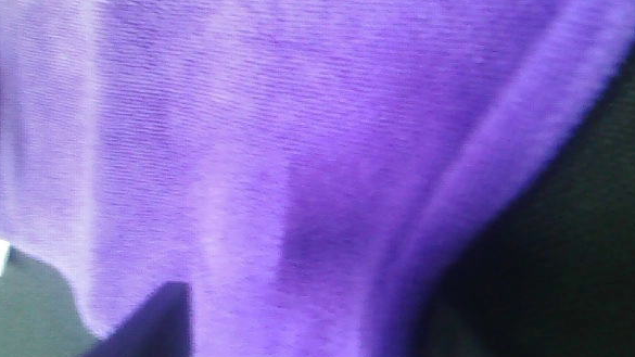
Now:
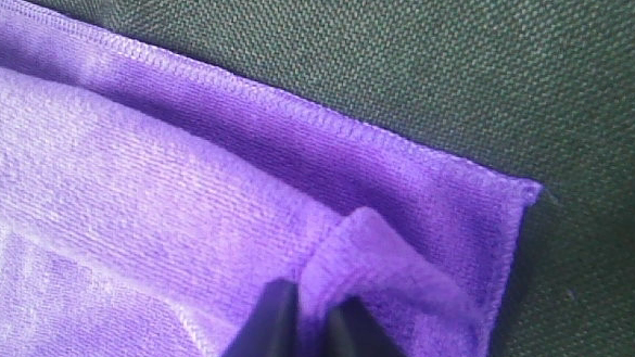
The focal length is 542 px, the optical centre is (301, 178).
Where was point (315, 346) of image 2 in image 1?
moved
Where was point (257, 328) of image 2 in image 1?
on the gripper
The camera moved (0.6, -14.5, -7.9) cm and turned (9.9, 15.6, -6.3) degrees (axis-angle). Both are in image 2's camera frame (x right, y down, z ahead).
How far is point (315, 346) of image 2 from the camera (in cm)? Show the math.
Match in image 1: it moved, so can't triangulate
Depth: about 10.4 cm
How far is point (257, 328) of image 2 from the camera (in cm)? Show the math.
Match in image 1: it moves with the camera, so can't triangulate
Depth: about 9.3 cm
